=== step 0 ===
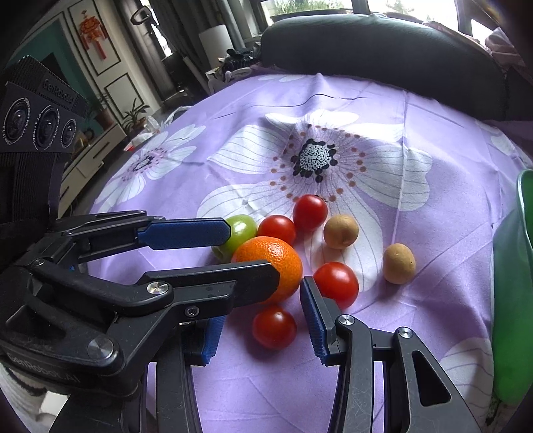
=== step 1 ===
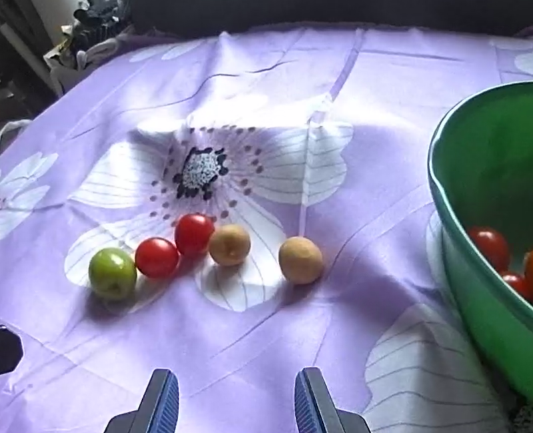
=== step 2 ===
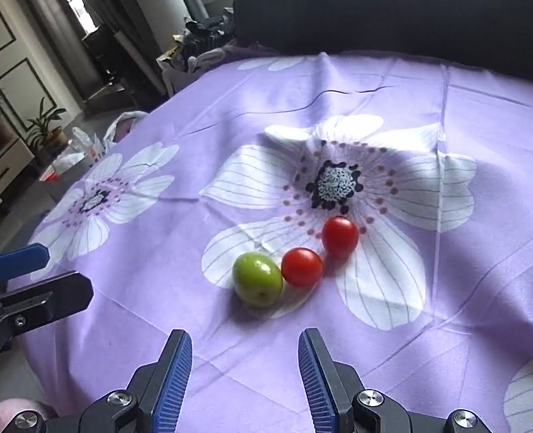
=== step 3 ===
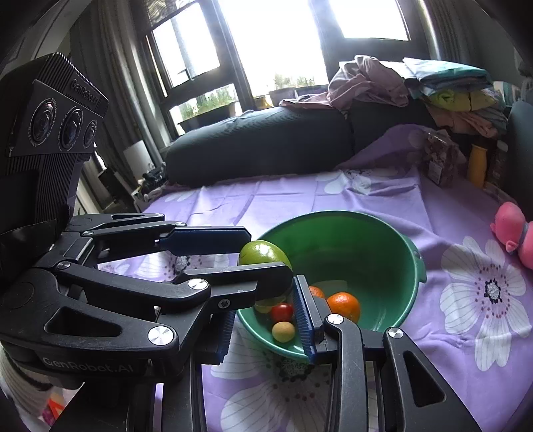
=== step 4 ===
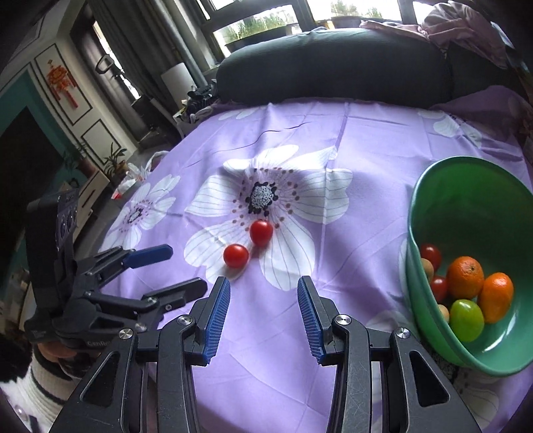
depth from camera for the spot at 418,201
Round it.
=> around 13 centimetres
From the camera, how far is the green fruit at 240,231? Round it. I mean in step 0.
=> around 15 centimetres
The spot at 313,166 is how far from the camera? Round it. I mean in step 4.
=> around 26 centimetres
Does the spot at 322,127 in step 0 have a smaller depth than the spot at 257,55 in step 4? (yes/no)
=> yes
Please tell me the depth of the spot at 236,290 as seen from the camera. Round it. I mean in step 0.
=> around 7 centimetres
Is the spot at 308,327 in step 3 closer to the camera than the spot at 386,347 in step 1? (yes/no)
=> yes
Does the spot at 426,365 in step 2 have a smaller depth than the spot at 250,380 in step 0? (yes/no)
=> no
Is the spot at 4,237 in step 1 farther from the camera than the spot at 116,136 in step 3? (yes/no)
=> no
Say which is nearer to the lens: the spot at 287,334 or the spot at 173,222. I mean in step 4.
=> the spot at 287,334
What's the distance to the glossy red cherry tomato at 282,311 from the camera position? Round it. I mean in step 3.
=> around 24 centimetres
